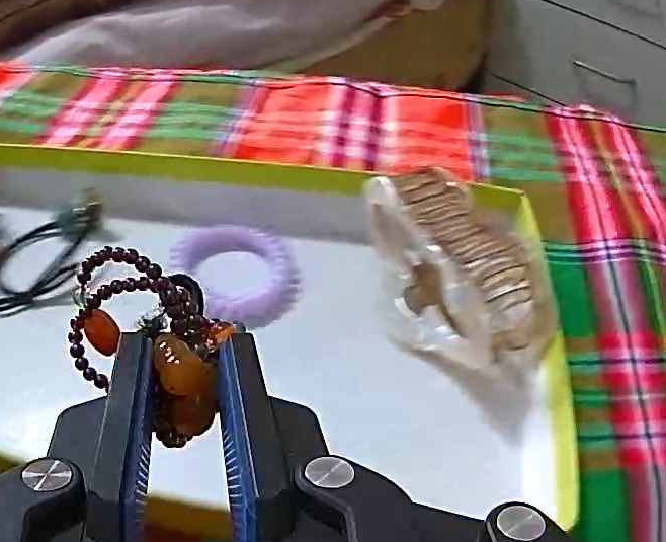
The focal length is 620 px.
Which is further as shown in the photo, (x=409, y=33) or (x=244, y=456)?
(x=409, y=33)

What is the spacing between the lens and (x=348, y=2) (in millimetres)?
677

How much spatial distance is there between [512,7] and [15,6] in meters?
0.677

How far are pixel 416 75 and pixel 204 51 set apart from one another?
0.366 m

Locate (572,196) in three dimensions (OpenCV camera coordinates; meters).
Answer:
(0.128, -0.035, 0.311)

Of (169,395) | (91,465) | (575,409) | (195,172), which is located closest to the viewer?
(91,465)

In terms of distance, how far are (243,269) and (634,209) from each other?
0.678ft

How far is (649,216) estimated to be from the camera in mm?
299

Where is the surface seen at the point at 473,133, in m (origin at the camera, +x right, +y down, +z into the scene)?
(0.082, -0.076, 0.346)

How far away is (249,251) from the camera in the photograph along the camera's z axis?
0.268 metres

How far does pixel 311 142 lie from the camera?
32.5 centimetres

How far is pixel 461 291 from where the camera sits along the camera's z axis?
198 millimetres

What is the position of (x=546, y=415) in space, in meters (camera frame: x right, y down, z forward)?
(0.073, 0.049, 0.198)

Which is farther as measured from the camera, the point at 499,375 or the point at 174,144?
the point at 174,144

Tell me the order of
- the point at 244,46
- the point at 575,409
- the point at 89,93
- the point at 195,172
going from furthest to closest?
the point at 244,46 > the point at 89,93 > the point at 195,172 > the point at 575,409

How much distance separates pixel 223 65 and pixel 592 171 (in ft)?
1.363

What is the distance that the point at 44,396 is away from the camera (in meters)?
0.204

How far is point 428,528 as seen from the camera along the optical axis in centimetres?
7.7

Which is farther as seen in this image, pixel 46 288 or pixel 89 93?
pixel 89 93

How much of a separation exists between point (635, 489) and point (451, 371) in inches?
3.35

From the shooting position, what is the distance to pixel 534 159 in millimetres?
333

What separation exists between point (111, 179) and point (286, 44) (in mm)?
424

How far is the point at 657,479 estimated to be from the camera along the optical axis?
0.646 feet
